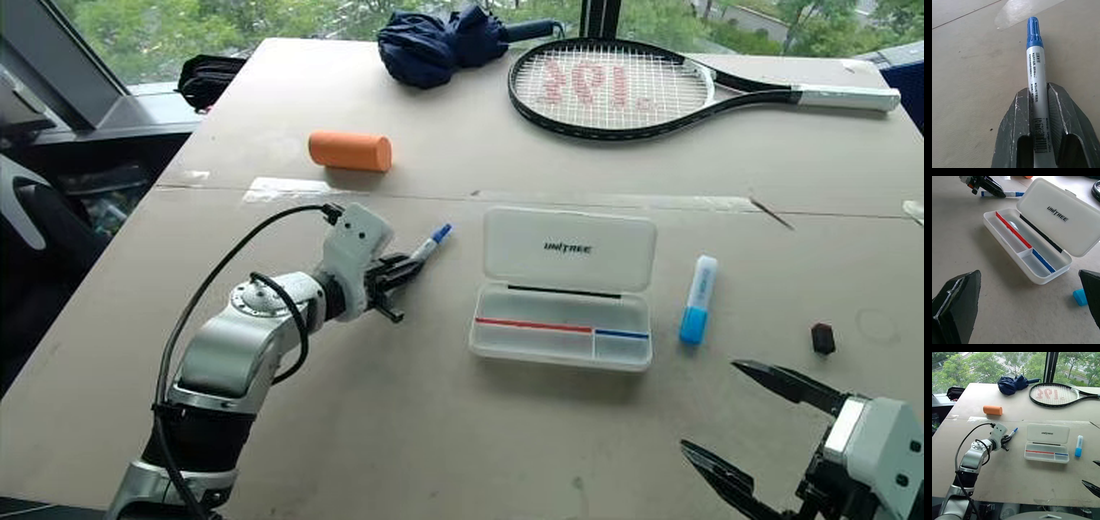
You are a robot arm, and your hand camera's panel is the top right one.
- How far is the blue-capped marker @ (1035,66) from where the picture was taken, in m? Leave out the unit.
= 0.101
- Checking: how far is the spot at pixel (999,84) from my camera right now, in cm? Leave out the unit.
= 11.8
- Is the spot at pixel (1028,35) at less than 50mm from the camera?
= nope
